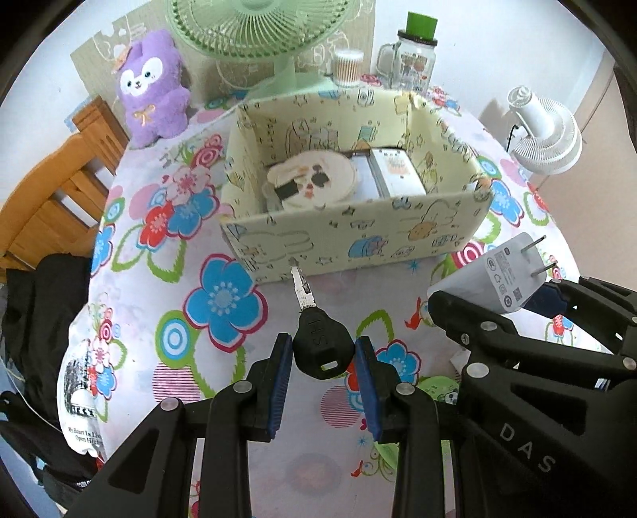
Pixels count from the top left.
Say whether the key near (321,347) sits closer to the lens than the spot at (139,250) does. Yes.
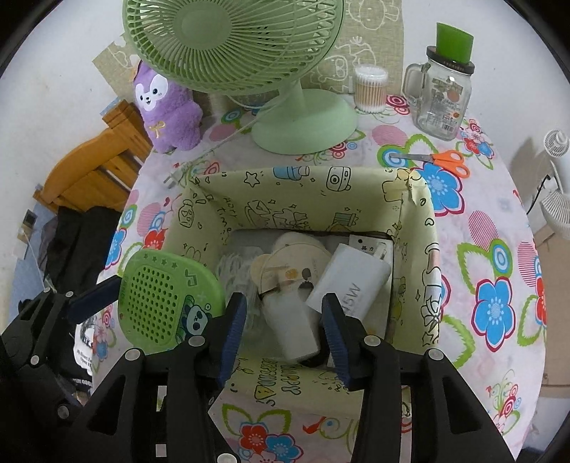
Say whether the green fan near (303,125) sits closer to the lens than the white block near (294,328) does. No.
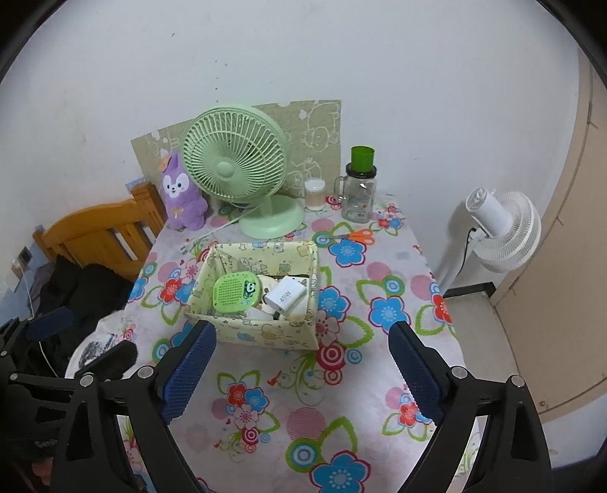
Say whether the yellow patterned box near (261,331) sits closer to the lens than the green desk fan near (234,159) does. Yes.
